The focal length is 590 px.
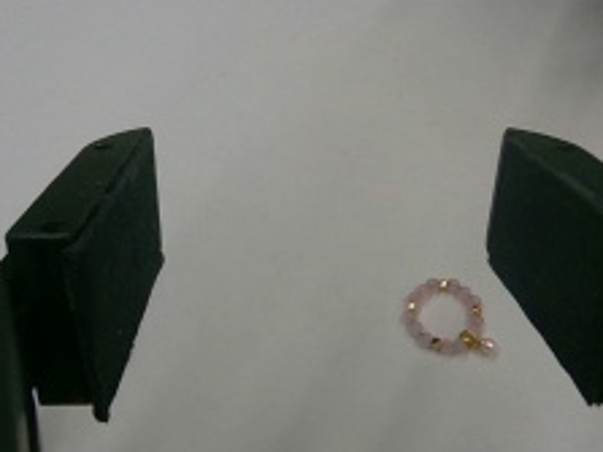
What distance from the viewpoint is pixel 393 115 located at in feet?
0.84

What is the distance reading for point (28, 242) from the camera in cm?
7.2

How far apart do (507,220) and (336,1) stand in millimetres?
230

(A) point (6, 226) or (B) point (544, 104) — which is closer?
(A) point (6, 226)

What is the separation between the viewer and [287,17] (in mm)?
293

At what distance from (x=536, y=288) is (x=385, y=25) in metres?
0.22

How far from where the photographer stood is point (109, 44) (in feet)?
0.93

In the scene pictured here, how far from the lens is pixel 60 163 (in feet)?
0.79

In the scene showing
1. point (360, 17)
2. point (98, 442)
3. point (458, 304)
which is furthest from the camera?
point (360, 17)

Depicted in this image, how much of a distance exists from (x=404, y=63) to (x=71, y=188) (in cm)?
22.0

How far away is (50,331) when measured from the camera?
0.08 meters

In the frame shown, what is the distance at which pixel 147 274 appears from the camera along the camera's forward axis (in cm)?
9.8

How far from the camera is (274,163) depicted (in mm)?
242

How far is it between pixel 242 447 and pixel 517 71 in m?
0.20

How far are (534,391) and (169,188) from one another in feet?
0.49

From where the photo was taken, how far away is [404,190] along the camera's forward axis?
23.4 centimetres

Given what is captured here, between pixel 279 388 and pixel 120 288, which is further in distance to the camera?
pixel 279 388

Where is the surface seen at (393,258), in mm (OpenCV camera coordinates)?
(33, 12, 218)

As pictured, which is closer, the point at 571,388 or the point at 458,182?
the point at 571,388

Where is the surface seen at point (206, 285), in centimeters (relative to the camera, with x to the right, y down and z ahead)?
(-3.4, 2.1, 21.1)

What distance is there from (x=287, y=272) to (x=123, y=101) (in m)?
0.12

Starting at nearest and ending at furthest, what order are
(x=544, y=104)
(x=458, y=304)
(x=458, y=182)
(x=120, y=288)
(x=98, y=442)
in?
(x=120, y=288) < (x=98, y=442) < (x=458, y=304) < (x=458, y=182) < (x=544, y=104)

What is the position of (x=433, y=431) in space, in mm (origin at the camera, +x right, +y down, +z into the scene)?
(40, 63, 184)
